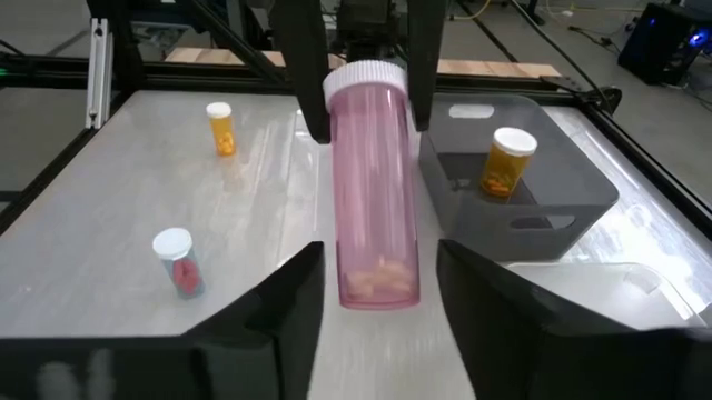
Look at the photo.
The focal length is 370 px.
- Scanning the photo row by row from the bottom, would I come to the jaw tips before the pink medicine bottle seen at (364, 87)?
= yes
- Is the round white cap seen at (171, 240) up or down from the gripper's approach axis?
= down
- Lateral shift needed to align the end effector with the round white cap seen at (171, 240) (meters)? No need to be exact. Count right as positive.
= -0.14
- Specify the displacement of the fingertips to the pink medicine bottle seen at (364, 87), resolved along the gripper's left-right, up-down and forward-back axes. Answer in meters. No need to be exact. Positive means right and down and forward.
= (-0.01, -0.05, +0.00)
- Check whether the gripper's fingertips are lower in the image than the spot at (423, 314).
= no
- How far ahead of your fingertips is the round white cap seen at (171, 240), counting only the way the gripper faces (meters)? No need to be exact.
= 0.14
